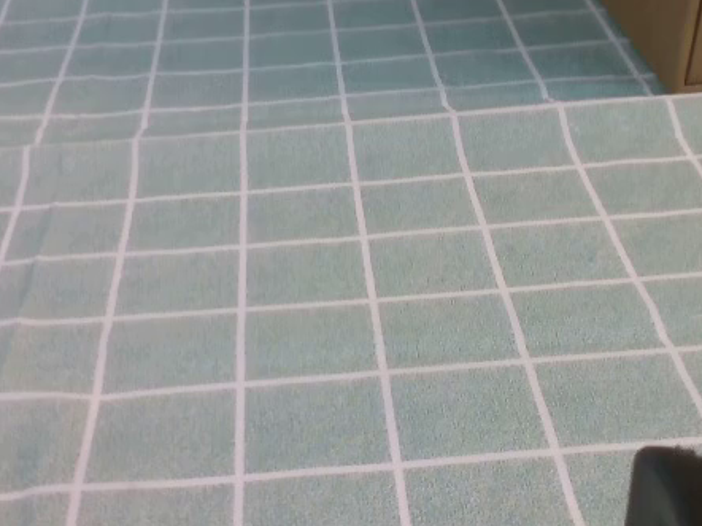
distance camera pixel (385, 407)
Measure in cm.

approximately 31.3 centimeters

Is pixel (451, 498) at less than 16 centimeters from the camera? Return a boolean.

false

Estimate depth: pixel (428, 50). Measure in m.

approximately 0.523 meters

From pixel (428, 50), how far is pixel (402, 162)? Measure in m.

approximately 0.113 meters

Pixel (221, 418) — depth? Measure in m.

approximately 0.316 meters

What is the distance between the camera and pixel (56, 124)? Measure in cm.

approximately 49.2 centimeters

